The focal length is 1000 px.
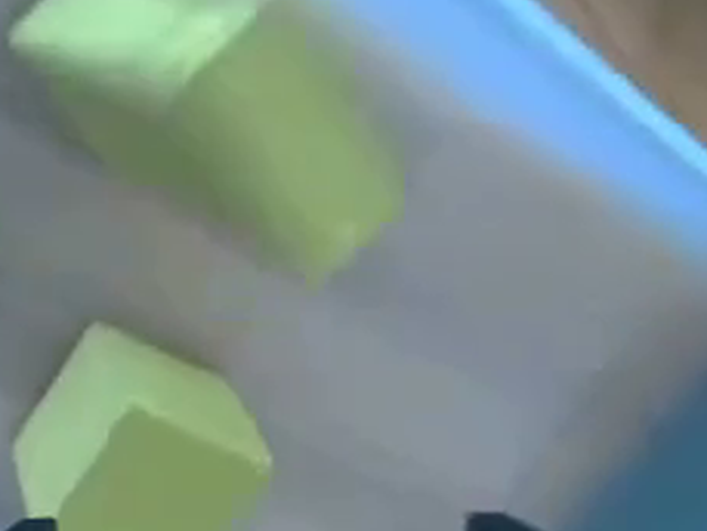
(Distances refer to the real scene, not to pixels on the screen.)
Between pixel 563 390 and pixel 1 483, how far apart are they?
0.127 m

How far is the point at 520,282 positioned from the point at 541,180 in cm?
2.2

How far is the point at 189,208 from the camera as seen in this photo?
17.9cm

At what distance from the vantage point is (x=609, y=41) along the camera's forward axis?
0.202 m

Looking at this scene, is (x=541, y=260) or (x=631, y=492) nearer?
(x=541, y=260)

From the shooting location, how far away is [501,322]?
22.2cm

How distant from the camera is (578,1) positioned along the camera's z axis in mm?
196

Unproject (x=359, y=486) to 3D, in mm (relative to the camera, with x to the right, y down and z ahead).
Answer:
(1, 50, 225)

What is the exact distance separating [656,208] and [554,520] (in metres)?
0.081

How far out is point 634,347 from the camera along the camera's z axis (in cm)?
24.0

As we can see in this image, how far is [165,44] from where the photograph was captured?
0.138 meters

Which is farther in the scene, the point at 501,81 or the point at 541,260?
the point at 541,260

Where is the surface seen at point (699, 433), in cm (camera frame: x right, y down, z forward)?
(8.0, 4.0, 25.1)

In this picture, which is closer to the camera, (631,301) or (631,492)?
(631,301)

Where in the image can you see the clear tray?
(652,446)

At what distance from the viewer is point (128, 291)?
0.592ft

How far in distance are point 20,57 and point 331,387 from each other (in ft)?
0.306

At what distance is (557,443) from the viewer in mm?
244
